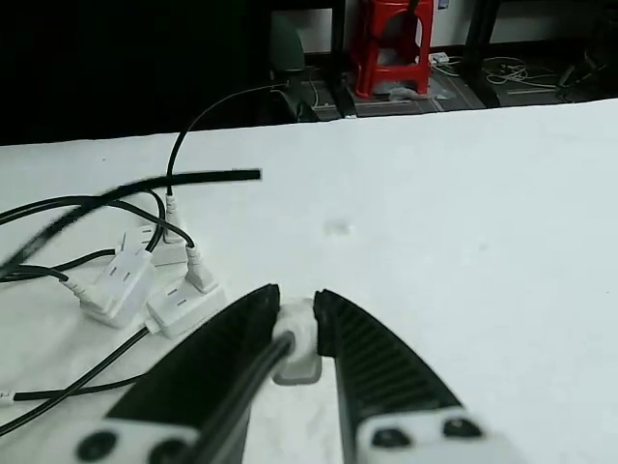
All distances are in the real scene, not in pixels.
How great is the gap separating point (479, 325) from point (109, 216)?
1.028 ft

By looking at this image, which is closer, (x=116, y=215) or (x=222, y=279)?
(x=222, y=279)

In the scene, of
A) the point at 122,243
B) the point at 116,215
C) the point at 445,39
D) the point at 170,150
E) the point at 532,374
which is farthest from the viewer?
the point at 445,39

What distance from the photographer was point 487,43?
67.18 inches

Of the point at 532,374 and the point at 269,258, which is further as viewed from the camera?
the point at 269,258

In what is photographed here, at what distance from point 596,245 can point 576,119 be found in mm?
204

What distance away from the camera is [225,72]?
1.910ft

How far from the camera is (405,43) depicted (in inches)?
65.30

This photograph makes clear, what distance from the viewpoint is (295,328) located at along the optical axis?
0.125 metres

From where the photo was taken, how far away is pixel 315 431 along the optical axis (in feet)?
0.837

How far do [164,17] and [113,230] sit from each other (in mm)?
274

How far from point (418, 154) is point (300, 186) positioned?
13.1cm

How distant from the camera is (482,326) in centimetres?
30.5

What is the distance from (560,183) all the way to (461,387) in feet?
0.808

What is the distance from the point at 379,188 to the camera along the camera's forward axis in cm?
41.0

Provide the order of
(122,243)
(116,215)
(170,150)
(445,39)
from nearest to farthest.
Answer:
(122,243)
(116,215)
(170,150)
(445,39)

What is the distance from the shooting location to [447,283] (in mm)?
332

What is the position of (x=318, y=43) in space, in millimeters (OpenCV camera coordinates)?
(-1, -770, 1786)

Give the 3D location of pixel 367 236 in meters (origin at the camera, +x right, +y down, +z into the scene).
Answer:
(0.041, 0.003, 0.366)

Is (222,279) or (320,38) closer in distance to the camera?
(222,279)

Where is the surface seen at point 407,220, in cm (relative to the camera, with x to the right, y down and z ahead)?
(7.7, -1.0, 38.0)

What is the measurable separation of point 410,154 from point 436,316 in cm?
19.6

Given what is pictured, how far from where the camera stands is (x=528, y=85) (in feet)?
5.969
